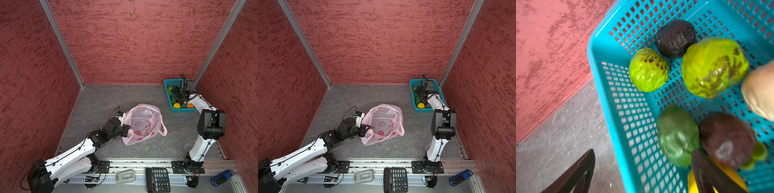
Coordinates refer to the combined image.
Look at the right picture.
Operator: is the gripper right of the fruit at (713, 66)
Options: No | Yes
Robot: No
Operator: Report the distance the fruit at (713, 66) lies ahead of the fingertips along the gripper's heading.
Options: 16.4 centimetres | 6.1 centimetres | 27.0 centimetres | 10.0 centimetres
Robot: 6.1 centimetres
